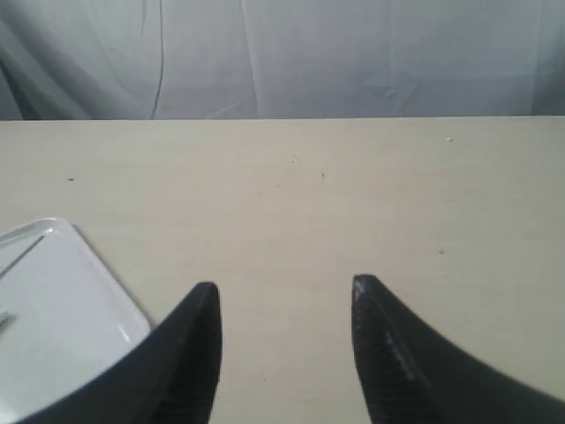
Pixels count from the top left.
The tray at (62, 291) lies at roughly 38.9 cm from the camera.
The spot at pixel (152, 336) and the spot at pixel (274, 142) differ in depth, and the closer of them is the spot at pixel (152, 336).
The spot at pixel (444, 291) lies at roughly 35.3 cm from the camera.
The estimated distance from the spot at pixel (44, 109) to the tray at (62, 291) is 79.6 cm.
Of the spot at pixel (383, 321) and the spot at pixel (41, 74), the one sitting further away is the spot at pixel (41, 74).
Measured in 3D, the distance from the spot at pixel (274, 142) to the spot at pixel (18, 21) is 67.1 cm.
